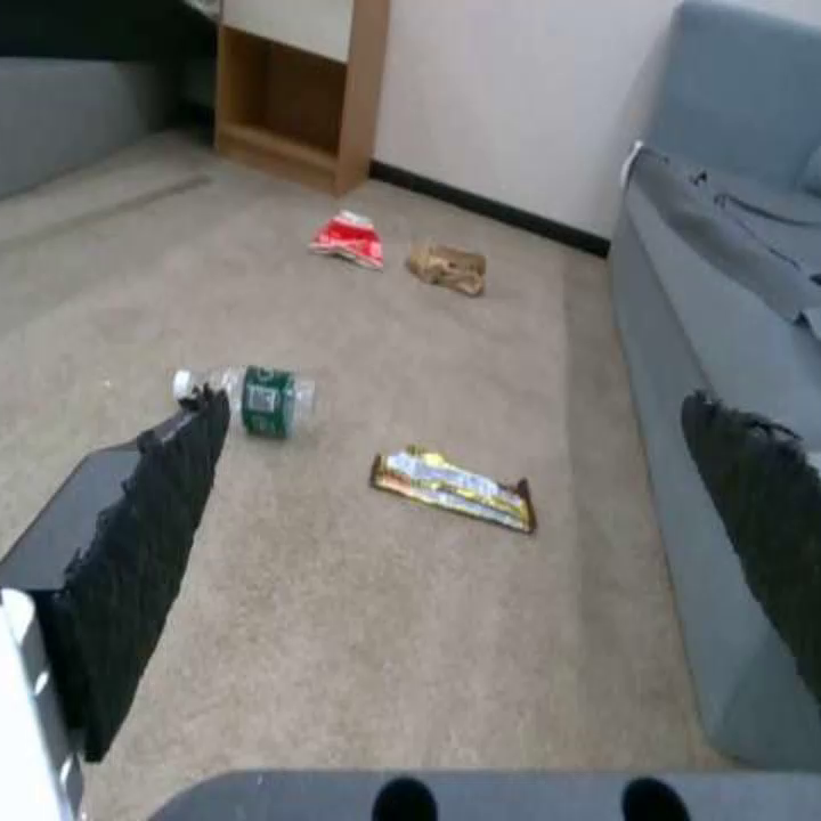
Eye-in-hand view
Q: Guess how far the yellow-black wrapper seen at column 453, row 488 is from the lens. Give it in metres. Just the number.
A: 0.715
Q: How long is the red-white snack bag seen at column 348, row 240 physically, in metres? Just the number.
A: 0.141
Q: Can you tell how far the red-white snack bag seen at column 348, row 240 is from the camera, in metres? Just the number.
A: 1.270
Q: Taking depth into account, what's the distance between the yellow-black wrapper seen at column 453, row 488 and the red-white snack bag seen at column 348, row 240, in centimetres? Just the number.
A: 69.6
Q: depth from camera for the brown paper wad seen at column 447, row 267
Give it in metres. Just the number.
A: 1.260
